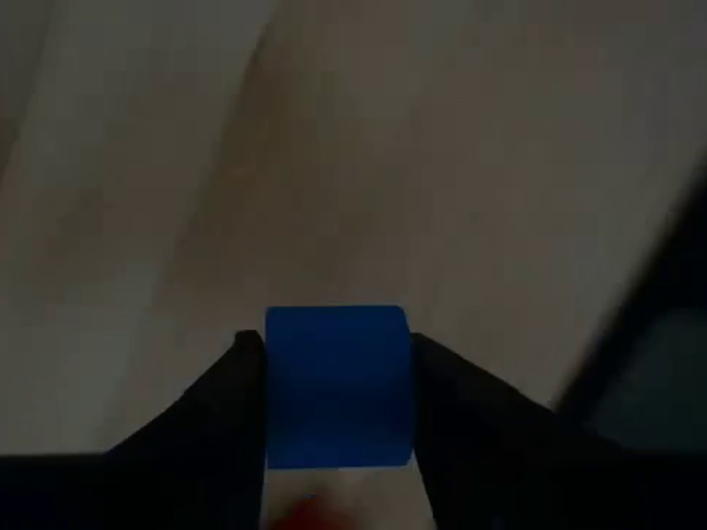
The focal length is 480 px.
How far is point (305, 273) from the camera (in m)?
0.147
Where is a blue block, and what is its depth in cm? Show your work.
Position in the image: (342, 412)
Endpoints: (338, 306), (342, 465)
Span in pixels = sqrt((342 - 338)**2 + (465 - 306)**2) = 159 px
Real span ~ 3.1 cm
Distance from the camera = focal length * real span / span in pixels = 480 * 3.1 / 159 = 9.4 cm
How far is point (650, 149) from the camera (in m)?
0.154
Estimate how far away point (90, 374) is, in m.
0.145
